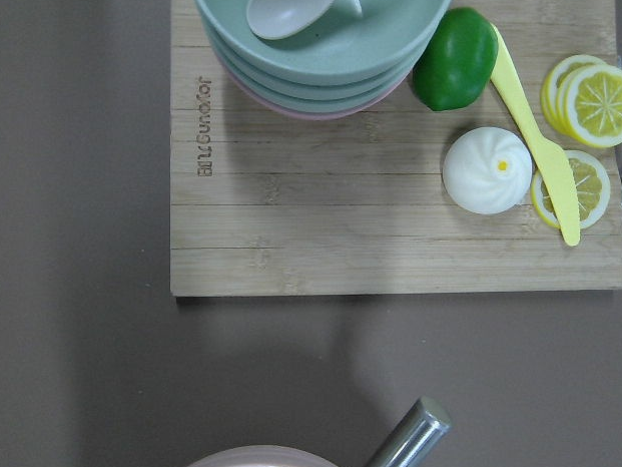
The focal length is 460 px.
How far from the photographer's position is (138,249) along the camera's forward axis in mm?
340

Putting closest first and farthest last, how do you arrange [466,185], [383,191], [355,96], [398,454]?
[398,454] → [355,96] → [466,185] → [383,191]

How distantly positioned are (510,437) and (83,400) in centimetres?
31.5

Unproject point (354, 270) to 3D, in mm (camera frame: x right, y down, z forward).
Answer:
(31, 26, 330)

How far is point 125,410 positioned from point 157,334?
0.194 ft

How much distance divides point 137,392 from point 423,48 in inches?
11.65

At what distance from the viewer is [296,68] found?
21.8cm

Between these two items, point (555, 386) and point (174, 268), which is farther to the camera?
point (555, 386)

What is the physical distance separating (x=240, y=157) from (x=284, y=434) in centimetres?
20.3

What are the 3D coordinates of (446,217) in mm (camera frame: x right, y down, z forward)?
(98, -11, 334)

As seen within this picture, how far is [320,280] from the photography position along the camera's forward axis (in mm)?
329

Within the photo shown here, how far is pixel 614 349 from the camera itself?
0.35 meters

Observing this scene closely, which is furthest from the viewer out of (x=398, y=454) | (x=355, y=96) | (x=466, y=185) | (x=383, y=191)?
(x=383, y=191)

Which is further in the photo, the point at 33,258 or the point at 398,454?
the point at 33,258

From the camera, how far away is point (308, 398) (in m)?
0.34

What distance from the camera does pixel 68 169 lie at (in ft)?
1.11

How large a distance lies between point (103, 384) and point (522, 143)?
0.34 metres

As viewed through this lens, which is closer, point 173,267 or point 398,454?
point 398,454

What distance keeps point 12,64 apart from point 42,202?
104 millimetres

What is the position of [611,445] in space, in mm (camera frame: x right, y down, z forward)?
(228, 161, 348)

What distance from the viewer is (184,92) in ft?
1.07

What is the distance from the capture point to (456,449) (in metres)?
0.34

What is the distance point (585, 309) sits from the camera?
349 millimetres
